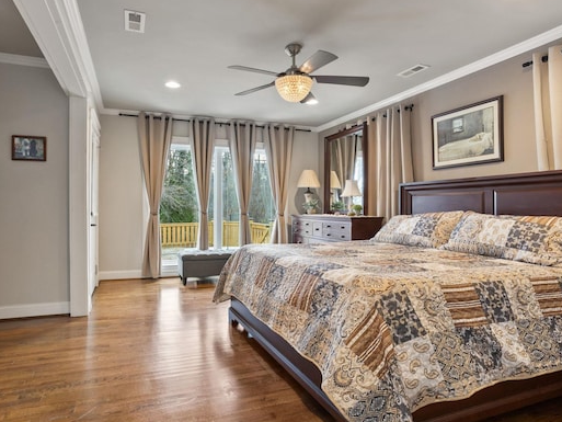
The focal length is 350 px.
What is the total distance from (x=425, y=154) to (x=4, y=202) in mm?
4435

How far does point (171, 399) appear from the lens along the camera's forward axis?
6.36 feet

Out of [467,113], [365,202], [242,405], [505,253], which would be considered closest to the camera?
[242,405]

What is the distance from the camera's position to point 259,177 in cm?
605

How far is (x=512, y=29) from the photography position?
2.89 metres

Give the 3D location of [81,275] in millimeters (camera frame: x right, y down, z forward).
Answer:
(-1995, 646, 3365)

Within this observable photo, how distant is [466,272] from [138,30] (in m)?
2.85

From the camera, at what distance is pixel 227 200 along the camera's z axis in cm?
585

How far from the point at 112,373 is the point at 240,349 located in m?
0.91

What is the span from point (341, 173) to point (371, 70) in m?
2.11

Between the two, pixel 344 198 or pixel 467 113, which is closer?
pixel 467 113

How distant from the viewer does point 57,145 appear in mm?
3329

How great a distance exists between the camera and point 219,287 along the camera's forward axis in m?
3.18

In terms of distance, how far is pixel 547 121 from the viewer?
2998 millimetres

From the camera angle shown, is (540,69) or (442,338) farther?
(540,69)

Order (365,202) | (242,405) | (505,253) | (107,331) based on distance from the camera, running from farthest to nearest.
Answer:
1. (365,202)
2. (107,331)
3. (505,253)
4. (242,405)

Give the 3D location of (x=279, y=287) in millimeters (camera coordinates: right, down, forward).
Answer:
(-12, 494, 2254)

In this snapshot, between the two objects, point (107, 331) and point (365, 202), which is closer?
point (107, 331)

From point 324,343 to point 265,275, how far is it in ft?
2.92

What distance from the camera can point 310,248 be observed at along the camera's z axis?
2.89 metres

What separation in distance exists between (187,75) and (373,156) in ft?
8.69

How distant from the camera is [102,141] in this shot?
500 centimetres

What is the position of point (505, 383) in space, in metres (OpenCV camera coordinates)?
(1.08, 0.83, 1.76)
